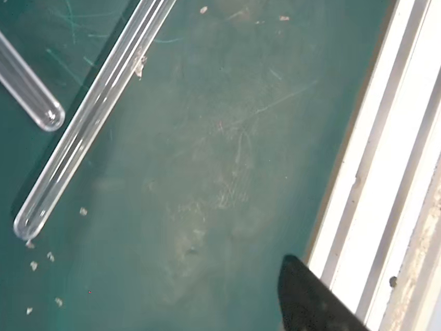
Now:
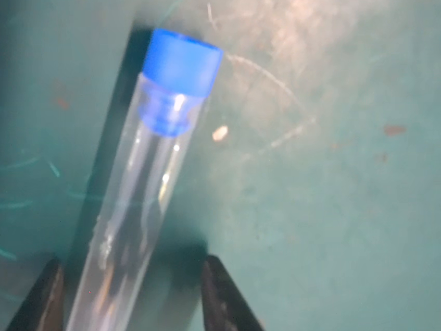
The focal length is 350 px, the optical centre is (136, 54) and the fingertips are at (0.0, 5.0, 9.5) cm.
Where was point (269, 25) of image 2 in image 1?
out of view
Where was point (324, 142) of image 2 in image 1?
[252, 20]
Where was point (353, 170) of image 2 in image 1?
[266, 37]
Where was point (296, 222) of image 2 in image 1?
[239, 62]
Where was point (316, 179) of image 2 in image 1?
[249, 40]
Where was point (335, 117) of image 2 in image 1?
[257, 8]
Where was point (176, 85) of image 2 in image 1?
out of view
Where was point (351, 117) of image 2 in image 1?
[264, 9]
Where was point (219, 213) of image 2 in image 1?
[201, 52]
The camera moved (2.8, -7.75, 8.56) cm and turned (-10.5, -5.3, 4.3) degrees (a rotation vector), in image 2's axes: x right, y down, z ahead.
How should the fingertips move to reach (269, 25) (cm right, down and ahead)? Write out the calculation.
Match in image 1: out of view, so can't triangulate
Estimated depth: about 8.3 cm
Right of the camera = (x - centre x) * depth / focal length = (269 - 136) * 8.3 / 350 = 3.2 cm
Down from the camera = (y - centre y) * depth / focal length = (25 - 54) * 8.3 / 350 = -0.7 cm
Offset = (right, down, depth) - fingertips = (3.2, -0.7, 8.3) - (0.0, 5.0, 9.5) = (3.2, -5.7, -1.2) cm
If I closed now, would that point be between the fingertips? no
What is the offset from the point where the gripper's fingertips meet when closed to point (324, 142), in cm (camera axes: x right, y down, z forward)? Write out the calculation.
Match in image 1: (252, 20)
Lens distortion: small
Without the rotation = (252, 20) rotated by (10.5, 5.3, -4.3) degrees = (289, -60)
Disparity in y = -60 - 142 = -202 px
Pixels from centre = -60 - 54 = -114 px
Depth = (focal length * move down - pixels from centre * move ahead) / disparity = (350 * (-7.75) - (-114) * 8.56) / (-202) = (-2712.5 - (-975.84)) / (-202) = -1736.66 / (-202) = 8.6 cm
Right of the camera: about 4.6 cm
Down from the camera: about 2.0 cm
Offset = (right, down, depth) - fingertips = (4.6, 2.0, 8.6) - (0.0, 5.0, 9.5) = (4.6, -3.0, -0.9) cm
If I closed now, would that point be between the fingertips? no
